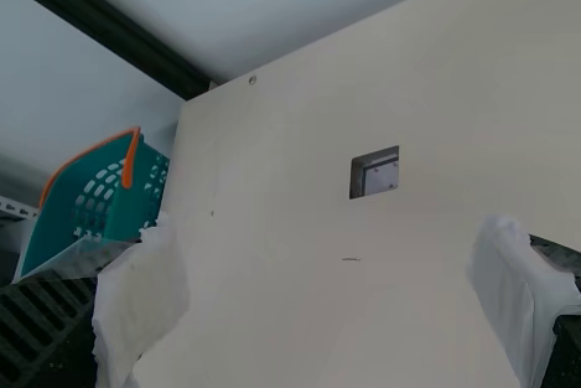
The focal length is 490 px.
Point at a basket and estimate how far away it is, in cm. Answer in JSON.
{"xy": [63, 220], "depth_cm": 85.7}
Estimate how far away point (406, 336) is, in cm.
45.3
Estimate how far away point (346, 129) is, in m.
0.574
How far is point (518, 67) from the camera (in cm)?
46.8
